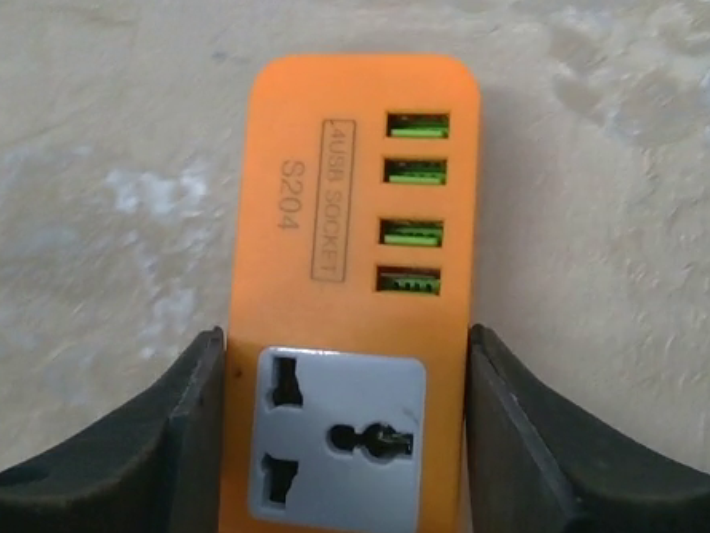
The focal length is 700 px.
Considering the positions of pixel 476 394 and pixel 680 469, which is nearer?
pixel 680 469

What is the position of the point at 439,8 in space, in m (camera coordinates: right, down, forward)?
(0.022, -0.067, 0.176)

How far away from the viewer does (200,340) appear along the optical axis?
14.0cm

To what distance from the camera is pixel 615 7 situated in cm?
16.7

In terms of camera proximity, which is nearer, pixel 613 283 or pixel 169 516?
pixel 169 516

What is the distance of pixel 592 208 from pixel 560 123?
22 mm

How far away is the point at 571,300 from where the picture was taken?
16.2cm

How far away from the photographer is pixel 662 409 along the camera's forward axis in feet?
0.511

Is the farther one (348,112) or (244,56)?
(244,56)

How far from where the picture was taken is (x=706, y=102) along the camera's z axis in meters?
0.161

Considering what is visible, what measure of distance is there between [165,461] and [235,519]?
0.056 meters

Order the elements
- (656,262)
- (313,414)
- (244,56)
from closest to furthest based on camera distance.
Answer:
(313,414) → (656,262) → (244,56)

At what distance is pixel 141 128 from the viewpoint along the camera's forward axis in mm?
188

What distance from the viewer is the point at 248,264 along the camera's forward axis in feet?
0.461

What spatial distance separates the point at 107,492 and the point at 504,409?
0.056 metres

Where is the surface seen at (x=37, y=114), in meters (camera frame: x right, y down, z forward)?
(-0.090, -0.043, 0.195)

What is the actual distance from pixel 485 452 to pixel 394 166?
5.9 cm

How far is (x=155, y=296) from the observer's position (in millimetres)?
182

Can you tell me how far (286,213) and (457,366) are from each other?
0.148 ft

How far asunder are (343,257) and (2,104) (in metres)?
0.125

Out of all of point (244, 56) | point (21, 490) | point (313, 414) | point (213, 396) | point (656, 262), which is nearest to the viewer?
point (21, 490)

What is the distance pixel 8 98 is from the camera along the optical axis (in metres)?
0.197

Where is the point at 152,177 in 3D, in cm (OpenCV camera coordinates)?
(-5.4, -2.4, 18.6)
